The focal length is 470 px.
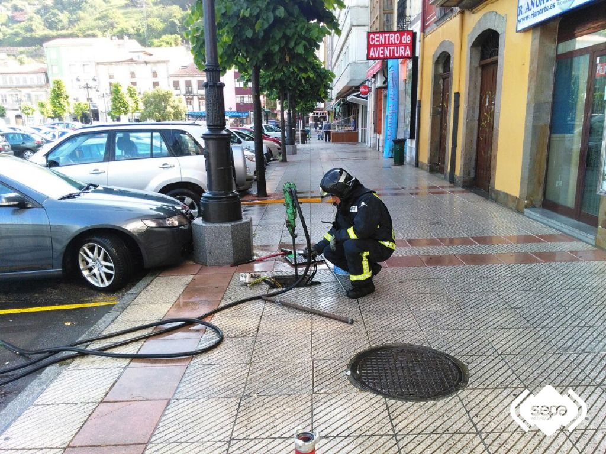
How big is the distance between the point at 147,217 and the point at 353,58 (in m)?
30.4

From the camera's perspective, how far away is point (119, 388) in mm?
3346

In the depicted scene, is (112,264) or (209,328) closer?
(209,328)

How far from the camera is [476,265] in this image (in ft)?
18.7

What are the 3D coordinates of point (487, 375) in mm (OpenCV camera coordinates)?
(1280, 1030, 3277)

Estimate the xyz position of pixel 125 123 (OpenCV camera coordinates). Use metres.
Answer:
(-3.21, -1.87, 8.58)

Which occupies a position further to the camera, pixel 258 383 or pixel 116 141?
pixel 116 141

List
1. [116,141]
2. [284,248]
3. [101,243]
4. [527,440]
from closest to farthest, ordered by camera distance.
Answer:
[527,440] < [101,243] < [284,248] < [116,141]

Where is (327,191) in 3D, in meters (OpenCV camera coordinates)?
(0.24, -0.35, 4.64)

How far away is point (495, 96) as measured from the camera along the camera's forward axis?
33.3 ft

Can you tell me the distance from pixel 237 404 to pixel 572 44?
7.55m

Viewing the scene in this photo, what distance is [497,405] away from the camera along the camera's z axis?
2.92m

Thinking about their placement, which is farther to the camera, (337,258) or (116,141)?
(116,141)

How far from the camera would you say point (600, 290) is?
472 centimetres

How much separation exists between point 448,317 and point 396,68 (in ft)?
55.2

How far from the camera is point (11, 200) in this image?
516 centimetres

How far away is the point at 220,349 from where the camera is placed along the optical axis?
3.85m

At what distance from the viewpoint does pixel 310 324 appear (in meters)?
4.23

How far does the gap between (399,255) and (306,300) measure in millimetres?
1970

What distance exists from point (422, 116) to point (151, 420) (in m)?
14.8

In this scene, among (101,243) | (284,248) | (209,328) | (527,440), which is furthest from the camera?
(284,248)

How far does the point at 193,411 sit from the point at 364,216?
7.71 feet

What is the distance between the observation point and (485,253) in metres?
6.14
